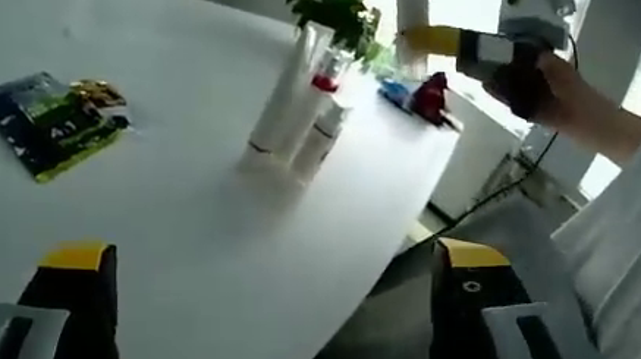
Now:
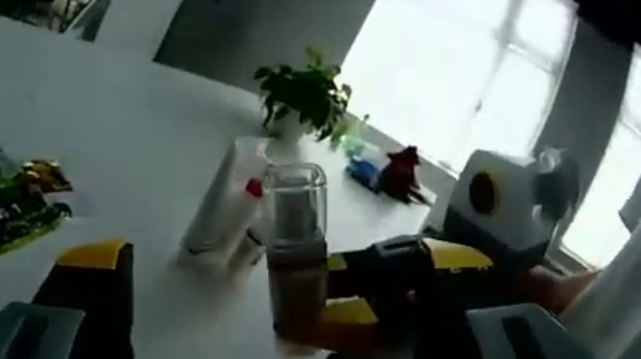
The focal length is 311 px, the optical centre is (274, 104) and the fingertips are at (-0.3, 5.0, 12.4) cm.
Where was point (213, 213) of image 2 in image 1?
[282, 107]
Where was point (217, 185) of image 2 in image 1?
[285, 80]
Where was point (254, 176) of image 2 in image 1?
[319, 72]
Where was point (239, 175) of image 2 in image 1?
[308, 68]
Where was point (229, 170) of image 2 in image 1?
[297, 64]
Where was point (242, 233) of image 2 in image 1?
[307, 132]
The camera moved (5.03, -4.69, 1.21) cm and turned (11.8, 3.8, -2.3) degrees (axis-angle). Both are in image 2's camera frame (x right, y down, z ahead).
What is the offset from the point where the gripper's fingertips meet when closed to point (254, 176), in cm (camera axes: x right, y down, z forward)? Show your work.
Match in image 1: (319, 72)
Lens distortion: small
Corrected for the turn = (319, 72) rotated by (-11.8, -3.8, 2.3) degrees = (298, 138)
Disparity in x = 298 − 254 = 44 px
Pixels from centre = 298 − 274 = 24 px
Depth = (focal length × move right − pixels from centre × move ahead) / disparity = (311 × 5.03 − 24 × 1.21) / 44 = (1564.33 − 29.04) / 44 = 1535.29 / 44 = 34.9 cm
Right of the camera ≈ -2.3 cm
Down from the camera ≈ 8.3 cm
From the fingertips = (right, down, depth) − fingertips = (-2.3, 8.3, 34.9) − (-0.3, 5.0, 12.4) = (-2.0, 3.3, 22.5) cm
Would closing now pinch that exact spot? no
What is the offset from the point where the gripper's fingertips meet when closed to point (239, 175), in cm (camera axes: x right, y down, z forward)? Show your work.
Match in image 1: (308, 68)
Lens distortion: small
Corrected for the turn = (308, 68) rotated by (-11.8, -3.8, 2.3) degrees = (287, 133)
Disparity in x = 287 − 239 = 48 px
Pixels from centre = 287 − 274 = 13 px
Depth = (focal length × move right − pixels from centre × move ahead) / disparity = (311 × 5.03 − 13 × 1.21) / 48 = (1564.33 − 15.73) / 48 = 1548.6 / 48 = 32.3 cm
Right of the camera ≈ -3.7 cm
Down from the camera ≈ 7.5 cm
From the fingertips = (right, down, depth) − fingertips = (-3.7, 7.5, 32.3) − (-0.3, 5.0, 12.4) = (-3.4, 2.5, 19.9) cm
Would closing now pinch that exact spot? no
